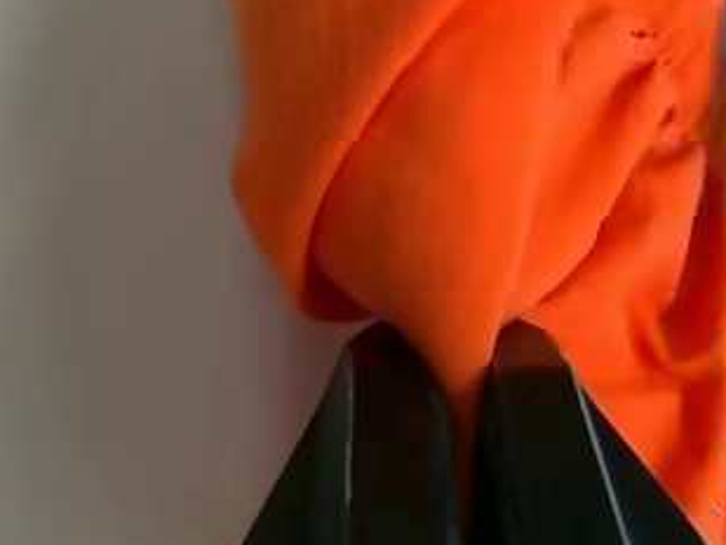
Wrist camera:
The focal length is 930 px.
Input: What's the z-distance of the point at column 698, row 473 from the camera? Give it in cm. Digits only.
Output: 11.2
Input: distance from camera to the point at column 12, row 38? Give it in cm. Digits only.
Output: 13.7
Input: which one closer to camera, the point at column 713, row 426 or the point at column 48, row 95?
Output: point at column 713, row 426
